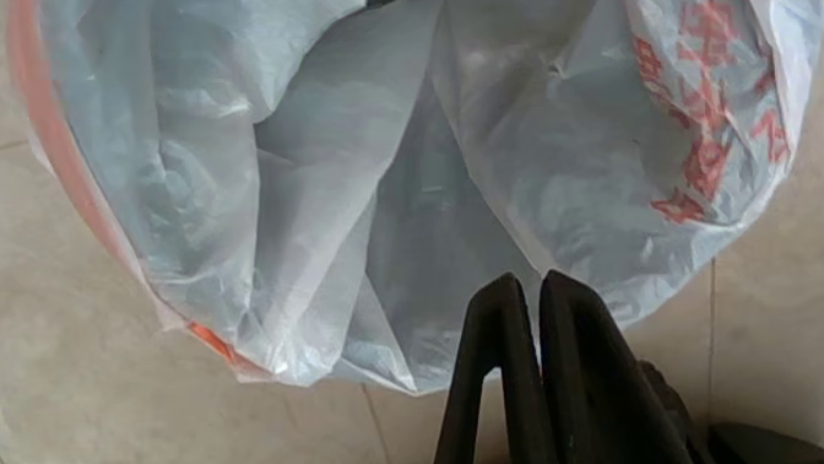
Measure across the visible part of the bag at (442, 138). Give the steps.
Real size ≈ 25.3 cm
Endpoints: (37, 138), (797, 138)
Size in the image = 797 - 37 = 760 px
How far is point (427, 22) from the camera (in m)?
0.41
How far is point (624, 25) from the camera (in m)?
0.31
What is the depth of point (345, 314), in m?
0.31
